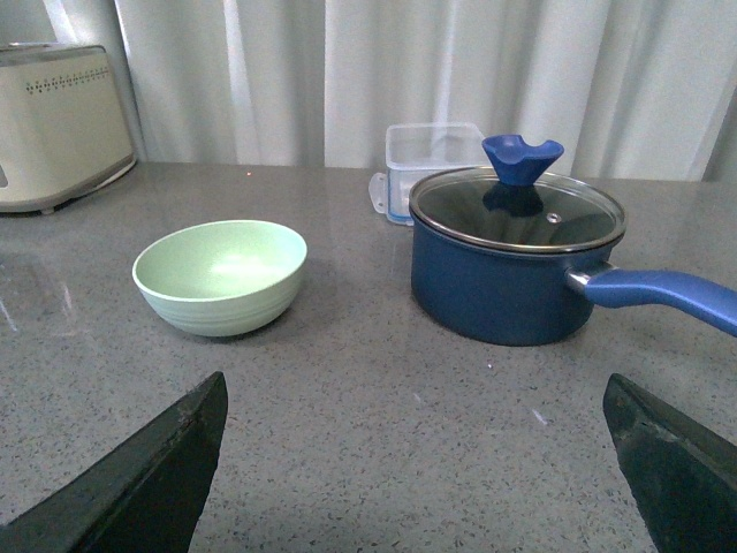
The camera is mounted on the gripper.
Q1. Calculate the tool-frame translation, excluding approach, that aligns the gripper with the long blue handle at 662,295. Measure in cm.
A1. 15.9 cm to the right, 6.7 cm down

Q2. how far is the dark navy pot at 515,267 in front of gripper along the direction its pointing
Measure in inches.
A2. approx. 7.8 in

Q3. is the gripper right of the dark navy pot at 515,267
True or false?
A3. false

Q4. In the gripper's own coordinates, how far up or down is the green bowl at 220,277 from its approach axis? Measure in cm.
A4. 13.6 cm down

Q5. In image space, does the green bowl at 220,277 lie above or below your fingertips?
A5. above

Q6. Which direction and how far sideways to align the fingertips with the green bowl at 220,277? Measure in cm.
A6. 14.5 cm to the left

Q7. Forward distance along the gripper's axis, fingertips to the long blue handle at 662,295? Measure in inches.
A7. approx. 5.8 in

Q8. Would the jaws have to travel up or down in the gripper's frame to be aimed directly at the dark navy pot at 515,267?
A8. down

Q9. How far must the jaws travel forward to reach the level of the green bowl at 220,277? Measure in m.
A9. approx. 0.288 m

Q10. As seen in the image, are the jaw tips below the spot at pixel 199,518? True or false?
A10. false

